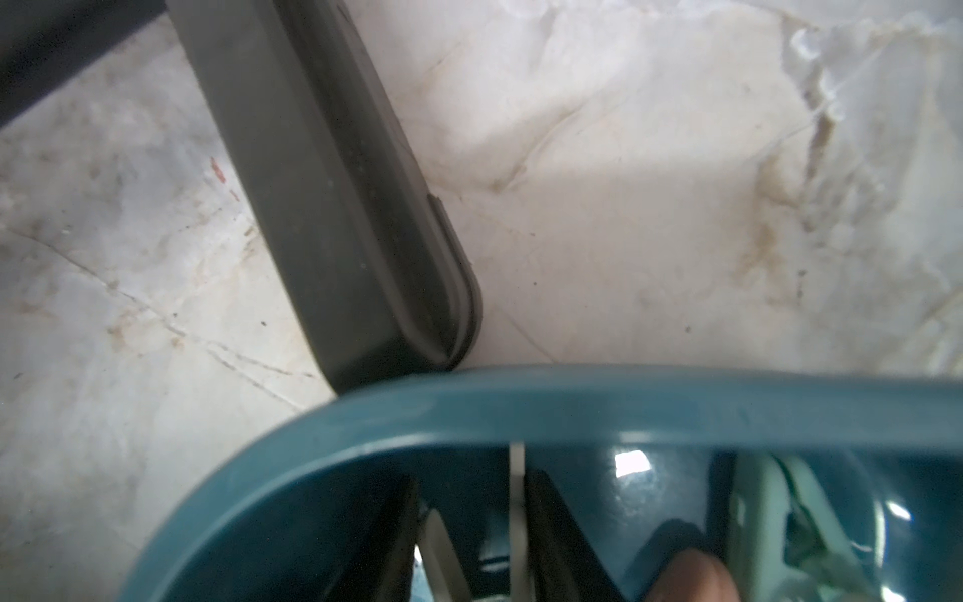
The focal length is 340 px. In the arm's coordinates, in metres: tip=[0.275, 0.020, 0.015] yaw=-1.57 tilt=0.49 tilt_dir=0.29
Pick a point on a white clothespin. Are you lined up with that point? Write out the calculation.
White clothespin: at (517, 500)
Going straight down, the gripper lands at: (477, 489)
Gap right in the picture ≈ 0.012 m
Gap up in the picture ≈ 0.001 m
Picture right, in the arm's axes = (cos(yaw), sin(yaw)) = (cos(-1.57), sin(-1.57)) = (0.001, -1.000)
Picture up, in the arm's axes = (-sin(yaw), cos(yaw)) = (1.000, 0.001)
Move = gap right · picture right + gap up · picture up = 0.012 · (0.001, -1.000) + 0.001 · (1.000, 0.001) = (0.001, -0.012) m
Goal = tip + move = (0.275, 0.020) + (0.001, -0.012) = (0.276, 0.008) m
Distance to move = √(0.001² + (-0.012)²) = 0.012 m
Lined up (within 0.02 m)? 0.012 < 0.02, so yes
